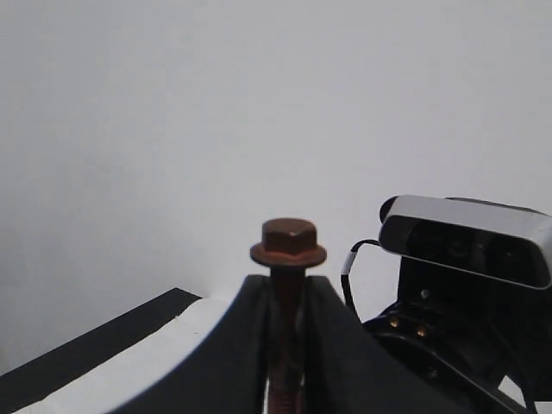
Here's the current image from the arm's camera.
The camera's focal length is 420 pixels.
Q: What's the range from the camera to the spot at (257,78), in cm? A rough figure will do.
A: 67
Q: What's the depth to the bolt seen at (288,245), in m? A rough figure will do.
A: 0.11
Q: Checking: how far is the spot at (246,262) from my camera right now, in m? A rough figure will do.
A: 0.74
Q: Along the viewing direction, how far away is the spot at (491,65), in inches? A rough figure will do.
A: 21
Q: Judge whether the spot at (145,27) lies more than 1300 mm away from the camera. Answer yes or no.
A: no
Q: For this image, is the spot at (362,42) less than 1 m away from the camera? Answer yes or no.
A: yes
